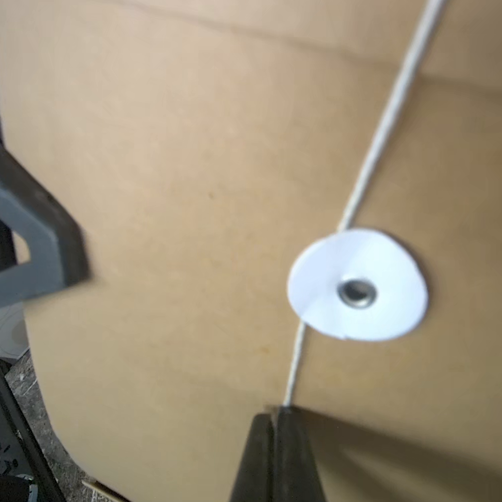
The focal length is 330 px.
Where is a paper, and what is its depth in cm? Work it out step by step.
Position in the image: (356, 281)
Opposite edges: (288, 284), (425, 284)
Span in the image = 425 - 288 = 137 px
Physical span ≈ 2.7 cm
Distance = focal length * physical span / span in the image = 330 * 2.7 / 137 = 6.5 cm
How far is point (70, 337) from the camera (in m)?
0.120
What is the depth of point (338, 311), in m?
0.068
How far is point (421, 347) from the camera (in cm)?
6.4
